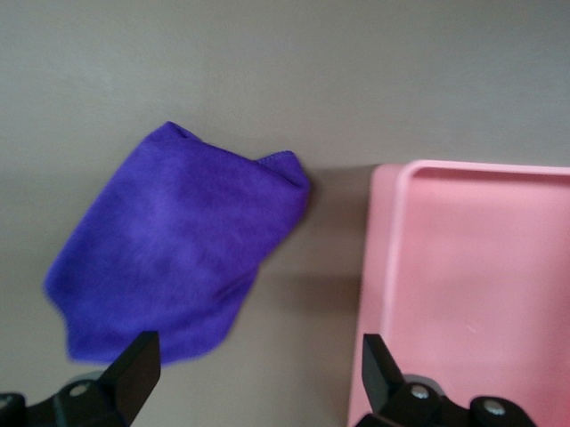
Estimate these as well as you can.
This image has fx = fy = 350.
Operator: please estimate depth for point <424, 20>
Robot: Around 27.4 centimetres
Operator: Measure how far the cloth at <170, 249> and point <194, 263> are from each other.
Robot: Around 2.4 centimetres
Operator: Find the real distance, not the image one, between point <241, 345> and point <280, 267>.
Robot: Around 9.0 centimetres
